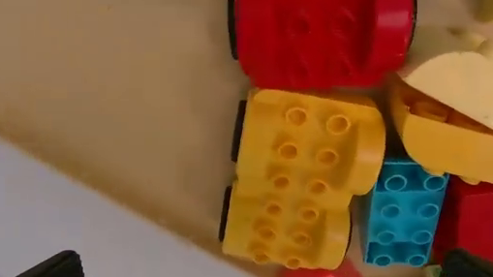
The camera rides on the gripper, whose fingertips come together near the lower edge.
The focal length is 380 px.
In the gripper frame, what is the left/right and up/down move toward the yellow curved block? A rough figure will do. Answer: right by 8 centimetres / up by 1 centimetre
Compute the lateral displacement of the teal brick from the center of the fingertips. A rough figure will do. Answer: right by 7 centimetres
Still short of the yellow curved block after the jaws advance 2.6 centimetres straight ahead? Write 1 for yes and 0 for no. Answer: 1
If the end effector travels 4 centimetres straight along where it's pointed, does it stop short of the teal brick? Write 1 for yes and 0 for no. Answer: 1
